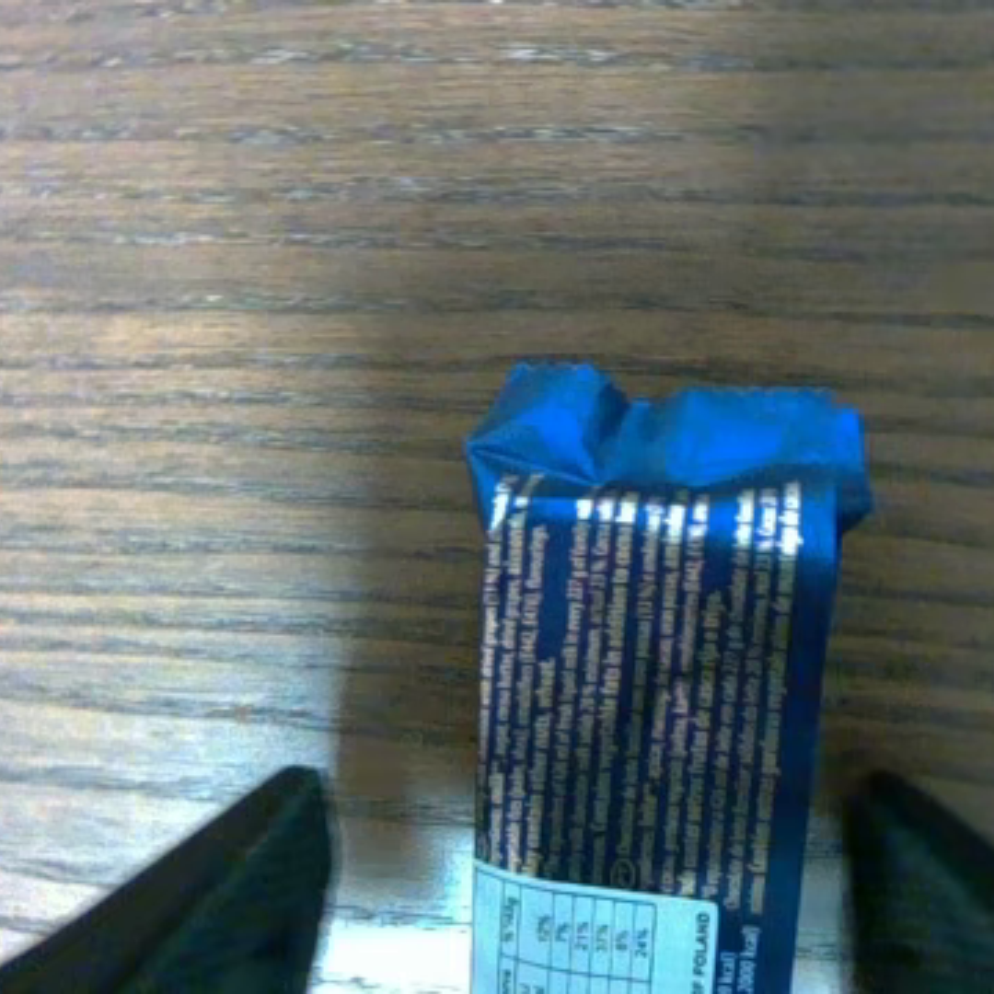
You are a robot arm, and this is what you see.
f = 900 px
As shown by the wrist cam, the gripper reaches the narrow blue packet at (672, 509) in aim by moving up.
The sideways correction needed to align the end effector with the narrow blue packet is 9 millimetres right.
